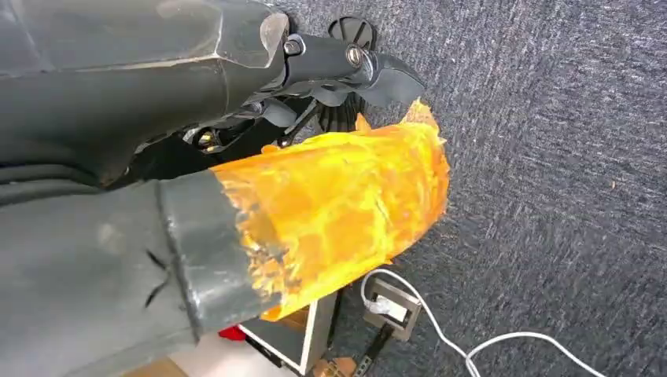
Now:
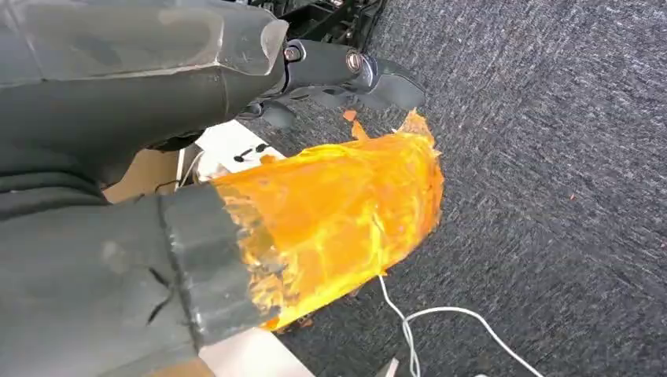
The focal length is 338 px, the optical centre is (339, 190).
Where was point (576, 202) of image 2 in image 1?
[619, 190]
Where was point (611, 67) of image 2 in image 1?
[612, 49]
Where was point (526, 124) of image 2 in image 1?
[542, 123]
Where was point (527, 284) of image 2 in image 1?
[593, 291]
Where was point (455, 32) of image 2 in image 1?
[446, 54]
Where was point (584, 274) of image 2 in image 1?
[655, 267]
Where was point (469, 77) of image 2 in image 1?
[471, 91]
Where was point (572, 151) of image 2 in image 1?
[598, 139]
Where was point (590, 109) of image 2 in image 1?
[604, 93]
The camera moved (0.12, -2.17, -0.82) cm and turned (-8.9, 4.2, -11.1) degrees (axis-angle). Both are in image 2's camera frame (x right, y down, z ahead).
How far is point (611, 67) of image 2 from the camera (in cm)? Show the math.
Same point in image 1: (612, 49)
Lens distortion: small
With the camera's turn undone = (612, 49) rotated by (8.9, -4.2, 11.1) degrees = (616, 49)
Shift in y = 49 - 67 = -18 px
Pixels from centre = 49 - 190 = -141 px
Depth = (focal length * move down - pixels from centre * move ahead) / shift = (338 * (-2.17) - (-141) * (-0.82)) / (-18) = (-733.46 - 115.62) / (-18) = -849.08 / (-18) = 47.2 cm
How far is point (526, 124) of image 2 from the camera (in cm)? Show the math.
Same point in image 1: (542, 123)
Lens distortion: small
With the camera's turn undone = (542, 123) rotated by (8.9, -4.2, 11.1) degrees = (530, 109)
Shift in y = 109 - 124 = -15 px
Pixels from centre = 109 - 190 = -81 px
Depth = (focal length * move down - pixels from centre * move ahead) / shift = (338 * (-2.17) - (-81) * (-0.82)) / (-15) = (-733.46 - 66.42) / (-15) = -799.88 / (-15) = 53.3 cm
